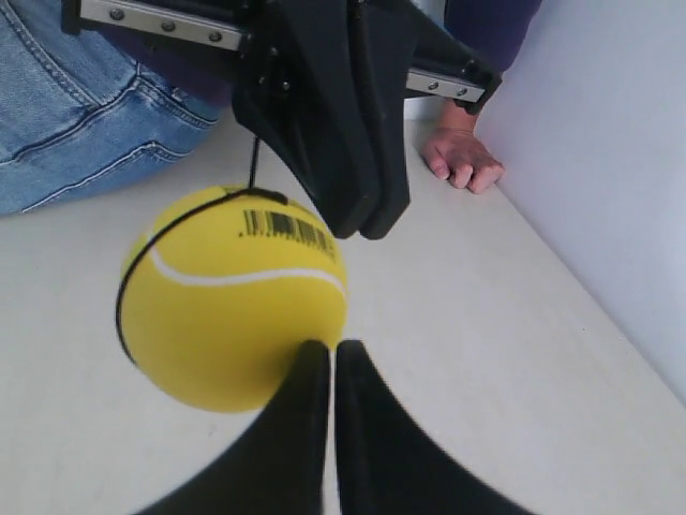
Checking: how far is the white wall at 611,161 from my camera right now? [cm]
52 cm
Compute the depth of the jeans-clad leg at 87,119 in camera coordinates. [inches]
18 in
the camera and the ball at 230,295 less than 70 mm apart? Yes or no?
no
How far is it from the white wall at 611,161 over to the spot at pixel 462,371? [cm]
26 cm
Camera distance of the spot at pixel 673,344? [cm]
45 cm
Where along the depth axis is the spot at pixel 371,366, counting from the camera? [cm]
10 cm
